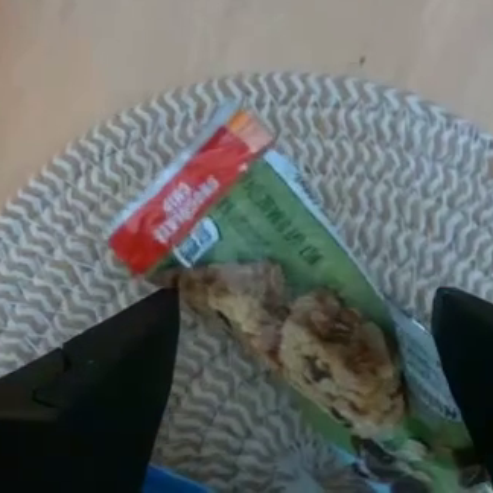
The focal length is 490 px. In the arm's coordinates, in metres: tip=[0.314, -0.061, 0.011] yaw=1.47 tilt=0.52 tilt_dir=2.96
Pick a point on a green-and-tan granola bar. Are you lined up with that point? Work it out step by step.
Green-and-tan granola bar: at (326, 344)
Going straight down, the gripper lands at: (290, 310)
Gap right in the picture ≈ 0.008 m
Gap up in the picture ≈ -0.007 m
Picture right, in the arm's axes = (cos(yaw), sin(yaw)) = (cos(1.47), sin(1.47)) = (0.101, 0.995)
Picture up, in the arm's axes = (-sin(yaw), cos(yaw)) = (-0.995, 0.101)
Move = gap right * picture right + gap up * picture up = 0.008 * (0.101, 0.995) + (-0.007) * (-0.995, 0.101) = (0.008, 0.007) m
Goal = tip + move = (0.314, -0.061) + (0.008, 0.007) = (0.322, -0.054) m
Distance to move = sqrt(0.008^2 + 0.007^2) = 0.011 m
Lined up (within 0.02 m)? 0.011 < 0.02, so yes
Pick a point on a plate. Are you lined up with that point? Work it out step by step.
Plate: at (470, 206)
Going straight down, the gripper lands at: (290, 310)
Gap right in the picture ≈ 0.052 m
Gap up in the picture ≈ 0.027 m
Picture right, in the arm's axes = (cos(yaw), sin(yaw)) = (cos(1.47), sin(1.47)) = (0.101, 0.995)
Picture up, in the arm's axes = (-sin(yaw), cos(yaw)) = (-0.995, 0.101)
Move = gap right * picture right + gap up * picture up = 0.052 * (0.101, 0.995) + 0.027 * (-0.995, 0.101) = (-0.022, 0.054) m
Goal = tip + move = (0.314, -0.061) + (-0.022, 0.054) = (0.292, -0.007) m
Distance to move = sqrt((-0.022)^2 + 0.054^2) = 0.058 m
Lined up (within 0.02 m)? 0.058 >= 0.02, so no
